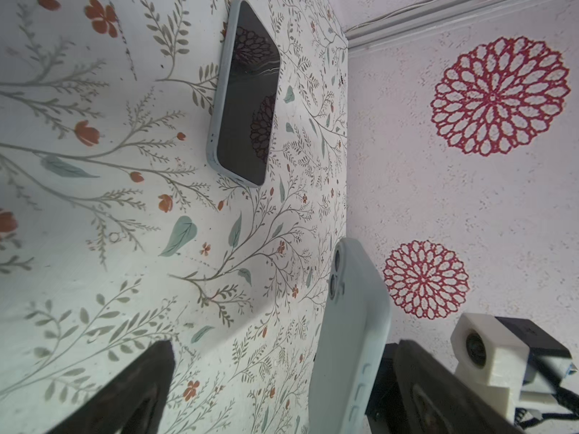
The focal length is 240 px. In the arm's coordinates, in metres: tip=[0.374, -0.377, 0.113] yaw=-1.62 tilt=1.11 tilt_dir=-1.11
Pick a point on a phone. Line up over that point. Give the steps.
Phone: at (239, 139)
Where the gripper would land: (124, 305)
Error right in the picture ≈ 0.089 m
Error up in the picture ≈ 0.113 m
Picture right, in the arm's axes = (cos(yaw), sin(yaw)) = (cos(-1.62), sin(-1.62)) = (-0.049, -0.999)
Picture up, in the arm's axes = (-sin(yaw), cos(yaw)) = (0.999, -0.049)
Move = error right × picture right + error up × picture up = 0.089 × (-0.049, -0.999) + 0.113 × (0.999, -0.049) = (0.109, -0.094) m
New position = tip + move = (0.374, -0.377) + (0.109, -0.094) = (0.483, -0.471) m
Distance to move = √(0.109² + (-0.094)²) = 0.144 m
Lined up already (within 0.02 m)? 0.144 ≥ 0.02, so no
